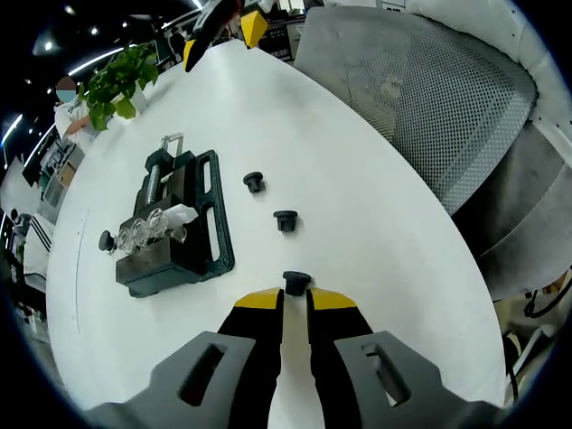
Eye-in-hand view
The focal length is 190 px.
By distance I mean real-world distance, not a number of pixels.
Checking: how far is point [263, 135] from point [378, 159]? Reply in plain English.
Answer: Measured point to point, point [263, 135] and point [378, 159] are 135 mm apart.
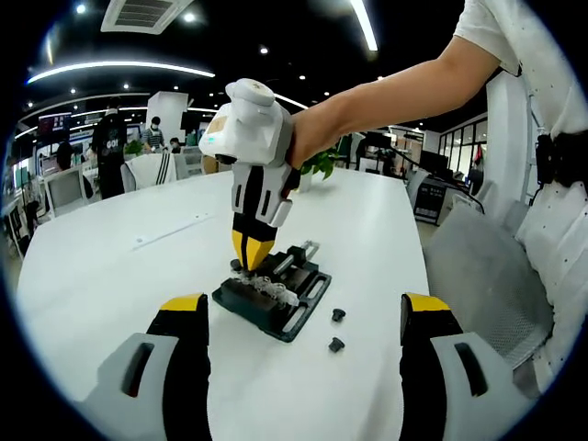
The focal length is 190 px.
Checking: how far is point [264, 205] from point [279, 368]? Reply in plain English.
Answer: Measured point to point, point [264, 205] and point [279, 368] are 184 mm apart.
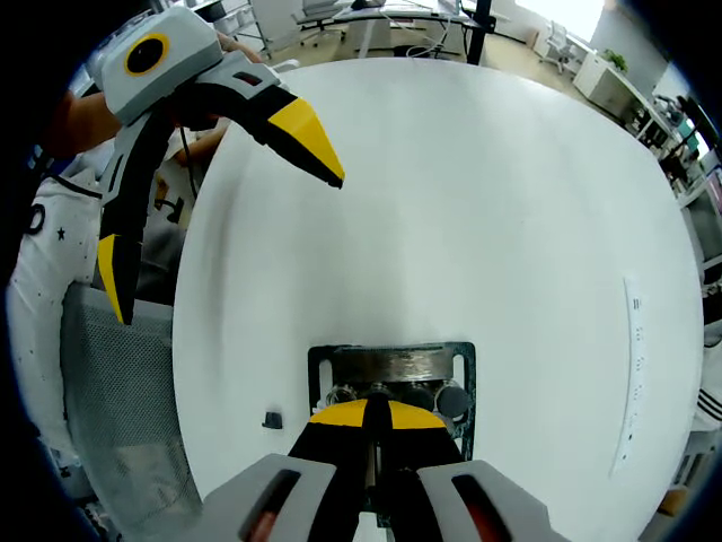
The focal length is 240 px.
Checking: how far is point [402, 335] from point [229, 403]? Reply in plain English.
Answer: Measured point to point, point [402, 335] and point [229, 403] are 184 mm apart.
